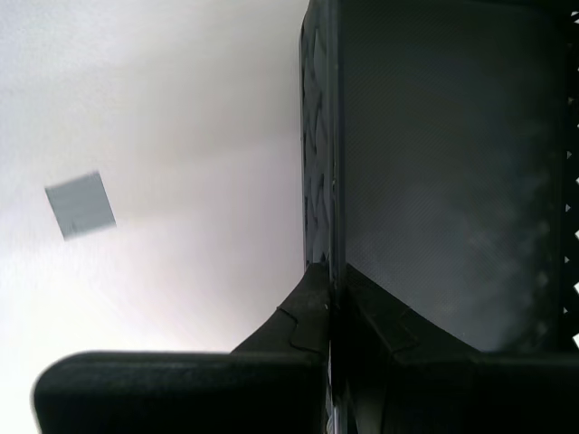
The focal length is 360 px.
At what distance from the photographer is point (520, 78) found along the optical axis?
0.573 feet

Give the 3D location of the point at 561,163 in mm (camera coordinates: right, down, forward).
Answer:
(138, -30, 184)

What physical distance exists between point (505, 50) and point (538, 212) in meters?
0.083

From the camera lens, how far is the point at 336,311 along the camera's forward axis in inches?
3.43

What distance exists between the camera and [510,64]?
6.81 inches

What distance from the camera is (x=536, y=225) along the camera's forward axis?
0.604ft

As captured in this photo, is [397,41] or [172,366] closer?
[172,366]

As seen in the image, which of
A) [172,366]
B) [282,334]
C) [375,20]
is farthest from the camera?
[375,20]

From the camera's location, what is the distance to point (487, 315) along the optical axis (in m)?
0.183

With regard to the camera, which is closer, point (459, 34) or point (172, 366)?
point (172, 366)

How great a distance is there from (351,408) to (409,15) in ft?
0.534

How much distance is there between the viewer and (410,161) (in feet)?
0.545

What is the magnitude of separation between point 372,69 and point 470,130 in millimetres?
57

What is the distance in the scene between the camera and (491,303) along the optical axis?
183mm

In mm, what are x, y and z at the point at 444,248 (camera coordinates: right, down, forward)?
(72, 14, 174)

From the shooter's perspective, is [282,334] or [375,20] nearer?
[282,334]

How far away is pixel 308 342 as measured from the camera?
6.0cm

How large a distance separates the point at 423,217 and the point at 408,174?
22 millimetres

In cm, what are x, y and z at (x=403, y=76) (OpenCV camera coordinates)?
(4.9, -6.6, 16.2)

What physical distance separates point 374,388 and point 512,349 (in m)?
0.162

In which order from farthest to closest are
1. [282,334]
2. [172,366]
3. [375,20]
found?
[375,20]
[282,334]
[172,366]

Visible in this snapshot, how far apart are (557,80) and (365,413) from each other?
0.637 ft

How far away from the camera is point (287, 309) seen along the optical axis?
0.239ft
